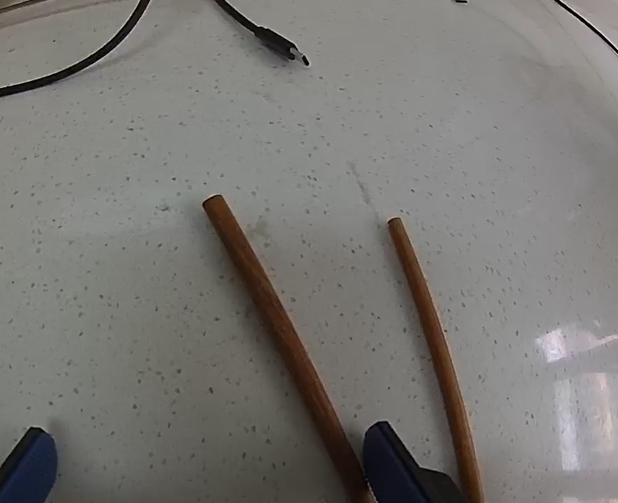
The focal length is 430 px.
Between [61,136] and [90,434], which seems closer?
[90,434]

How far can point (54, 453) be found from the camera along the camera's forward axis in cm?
9.2

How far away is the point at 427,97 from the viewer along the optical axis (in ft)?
0.617

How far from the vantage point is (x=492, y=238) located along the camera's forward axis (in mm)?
161

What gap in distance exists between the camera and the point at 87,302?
117 millimetres

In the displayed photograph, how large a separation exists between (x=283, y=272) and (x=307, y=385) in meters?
0.036

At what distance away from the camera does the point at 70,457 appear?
0.317ft

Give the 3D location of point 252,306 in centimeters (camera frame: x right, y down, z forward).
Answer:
(-1.7, 1.6, 12.8)

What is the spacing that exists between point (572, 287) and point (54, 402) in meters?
0.203

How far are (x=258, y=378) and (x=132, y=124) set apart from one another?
10.4 cm

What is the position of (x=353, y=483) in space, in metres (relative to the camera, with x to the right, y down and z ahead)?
(0.016, 0.066, 0.111)

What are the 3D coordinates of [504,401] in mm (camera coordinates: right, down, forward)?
(72, 48, 134)

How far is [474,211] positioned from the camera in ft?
0.539

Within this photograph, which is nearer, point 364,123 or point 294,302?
point 294,302

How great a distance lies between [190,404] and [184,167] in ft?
0.264

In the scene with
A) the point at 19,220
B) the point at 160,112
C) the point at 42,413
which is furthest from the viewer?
the point at 160,112

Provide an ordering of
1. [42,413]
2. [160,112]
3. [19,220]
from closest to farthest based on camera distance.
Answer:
[42,413] → [19,220] → [160,112]

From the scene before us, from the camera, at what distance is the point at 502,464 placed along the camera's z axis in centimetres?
12.5

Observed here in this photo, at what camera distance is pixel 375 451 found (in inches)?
4.16

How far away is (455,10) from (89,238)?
0.847ft

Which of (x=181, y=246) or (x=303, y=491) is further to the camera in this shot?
(x=181, y=246)

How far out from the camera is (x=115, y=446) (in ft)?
0.333

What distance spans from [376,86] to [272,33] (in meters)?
0.051
